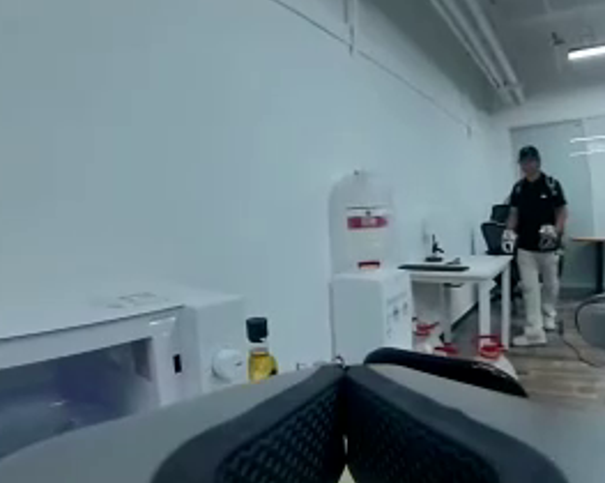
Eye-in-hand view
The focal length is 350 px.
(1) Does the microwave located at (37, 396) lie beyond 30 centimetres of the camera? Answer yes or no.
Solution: Yes.
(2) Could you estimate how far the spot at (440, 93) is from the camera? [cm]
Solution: 305.8 centimetres.
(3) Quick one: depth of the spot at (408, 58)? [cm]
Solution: 250.0 centimetres.
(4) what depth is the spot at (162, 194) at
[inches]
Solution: 41.1 inches.
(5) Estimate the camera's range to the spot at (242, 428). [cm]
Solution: 7.7 centimetres.
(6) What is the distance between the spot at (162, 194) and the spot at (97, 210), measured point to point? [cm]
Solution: 20.6 centimetres.
